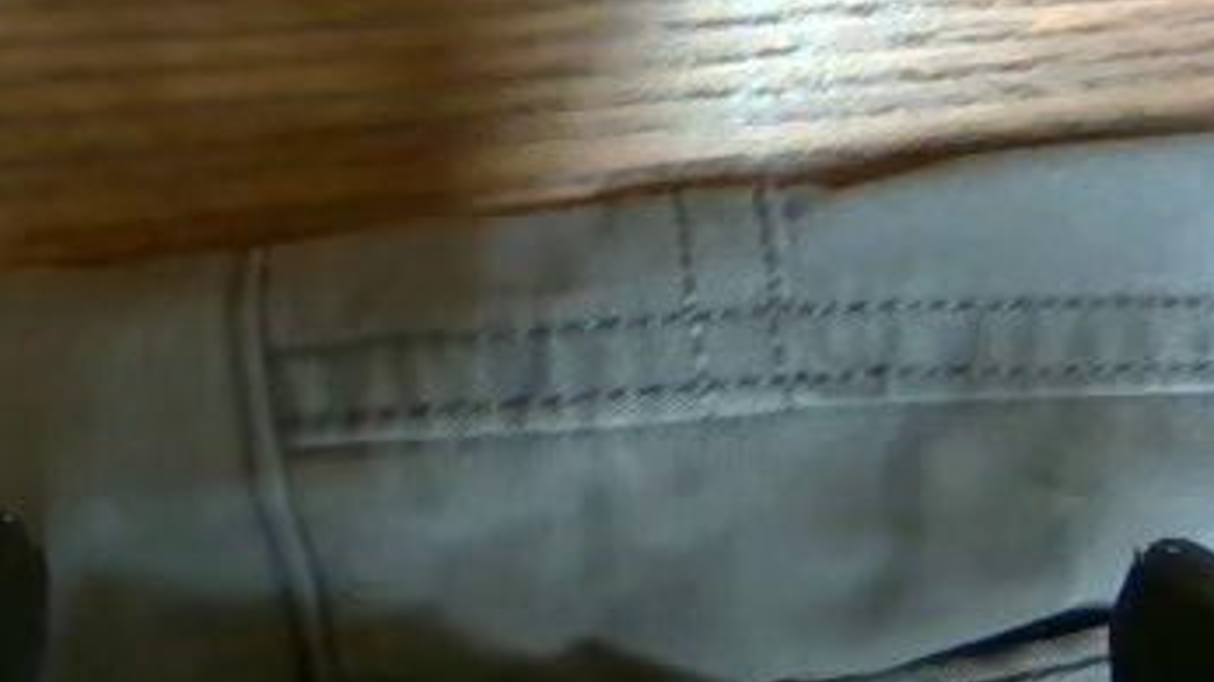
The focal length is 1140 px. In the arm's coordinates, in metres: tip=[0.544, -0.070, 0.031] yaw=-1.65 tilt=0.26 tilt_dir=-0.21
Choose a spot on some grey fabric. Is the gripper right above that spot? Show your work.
Grey fabric: pixel (641, 494)
Spot straight below the gripper: (570, 438)
Gap right in the image ≈ 0.008 m
Gap up in the image ≈ -0.007 m
Image right, in the arm's axes = (cos(yaw), sin(yaw)) = (cos(-1.65), sin(-1.65)) = (-0.079, -0.997)
Image up, in the arm's axes = (-sin(yaw), cos(yaw)) = (0.997, -0.079)
Move = gap right * image right + gap up * image up = 0.008 * (-0.079, -0.997) + (-0.007) * (0.997, -0.079) = (-0.008, -0.007) m
New position = tip + move = (0.544, -0.070) + (-0.008, -0.007) = (0.536, -0.077) m
Length of the move = sqrt((-0.008)^2 + (-0.007)^2) = 0.011 m
Lined up (within 0.02 m)? 0.011 < 0.02, so yes
